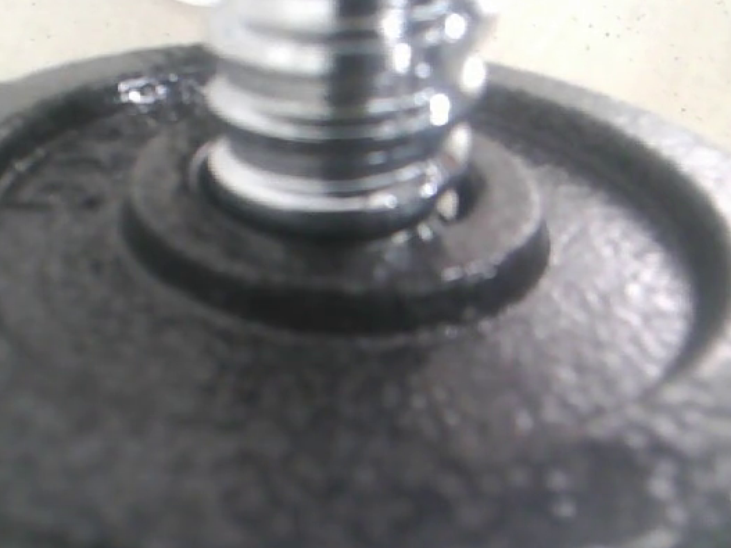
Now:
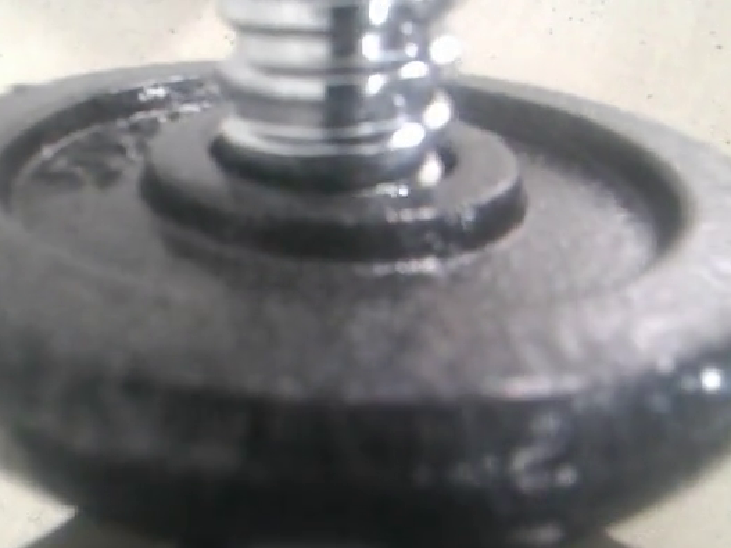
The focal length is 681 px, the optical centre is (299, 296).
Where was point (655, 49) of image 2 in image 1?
[689, 64]
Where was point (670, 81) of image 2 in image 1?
[704, 95]
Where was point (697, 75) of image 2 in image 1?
[729, 90]
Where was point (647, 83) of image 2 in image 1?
[681, 97]
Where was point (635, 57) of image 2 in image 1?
[670, 72]
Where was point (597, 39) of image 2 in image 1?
[632, 54]
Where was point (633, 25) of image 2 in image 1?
[668, 41]
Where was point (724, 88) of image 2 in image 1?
out of view
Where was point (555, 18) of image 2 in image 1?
[592, 34]
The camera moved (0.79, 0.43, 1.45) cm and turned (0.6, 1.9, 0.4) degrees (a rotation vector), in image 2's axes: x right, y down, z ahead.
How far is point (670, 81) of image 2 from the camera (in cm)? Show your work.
Same point in image 1: (704, 95)
Lens distortion: small
Corrected for the turn = (704, 95) rotated by (-0.6, -1.9, -0.4) degrees = (672, 104)
Shift in y = 104 - 81 = 23 px
Pixels from centre = 104 - 296 = -192 px
Depth = (focal length * move down - pixels from centre * move ahead) / shift = (681 * 0.43 - (-192) * 1.45) / 23 = (292.83 - (-278.4)) / 23 = 571.23 / 23 = 24.8 cm
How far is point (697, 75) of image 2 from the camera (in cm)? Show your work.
Same point in image 1: (729, 90)
Lens distortion: small
Corrected for the turn = (729, 90) rotated by (-0.6, -1.9, -0.4) degrees = (695, 99)
Shift in y = 99 - 75 = 24 px
Pixels from centre = 99 - 296 = -197 px
Depth = (focal length * move down - pixels from centre * move ahead) / shift = (681 * 0.43 - (-197) * 1.45) / 24 = (292.83 - (-285.65)) / 24 = 578.48 / 24 = 24.1 cm
